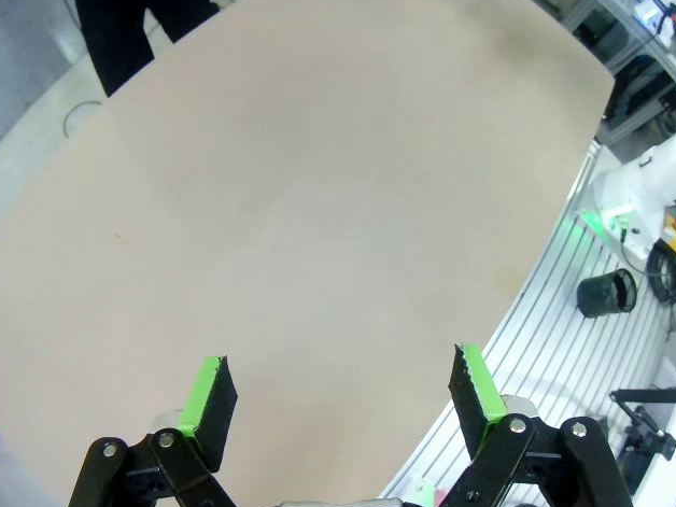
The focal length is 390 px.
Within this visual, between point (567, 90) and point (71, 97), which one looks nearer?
point (567, 90)

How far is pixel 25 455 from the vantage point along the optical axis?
0.331m

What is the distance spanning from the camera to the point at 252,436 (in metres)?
0.396

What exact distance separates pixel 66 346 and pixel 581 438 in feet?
1.631

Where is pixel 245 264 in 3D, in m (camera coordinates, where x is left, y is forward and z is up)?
(0.106, 0.442, -0.012)

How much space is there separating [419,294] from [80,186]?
1.501 feet

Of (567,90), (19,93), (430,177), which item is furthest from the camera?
(19,93)

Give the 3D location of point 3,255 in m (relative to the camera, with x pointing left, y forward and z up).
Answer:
(0.449, 0.386, -0.001)

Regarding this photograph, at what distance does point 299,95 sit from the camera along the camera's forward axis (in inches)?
19.88

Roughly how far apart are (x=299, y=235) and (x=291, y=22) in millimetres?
352

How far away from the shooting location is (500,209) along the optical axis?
0.513 meters

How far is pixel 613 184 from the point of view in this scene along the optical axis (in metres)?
0.717

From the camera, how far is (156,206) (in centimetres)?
43.9

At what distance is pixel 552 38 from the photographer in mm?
646

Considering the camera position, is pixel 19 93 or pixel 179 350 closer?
pixel 179 350

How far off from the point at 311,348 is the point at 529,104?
0.525 m

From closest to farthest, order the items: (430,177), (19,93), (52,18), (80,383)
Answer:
(80,383) → (430,177) → (19,93) → (52,18)

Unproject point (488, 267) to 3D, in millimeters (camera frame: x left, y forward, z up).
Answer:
(-198, 489, -18)

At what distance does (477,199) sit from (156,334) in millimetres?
444

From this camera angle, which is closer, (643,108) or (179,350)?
(179,350)

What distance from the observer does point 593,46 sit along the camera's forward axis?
166.5cm

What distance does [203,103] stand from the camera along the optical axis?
48.1 cm
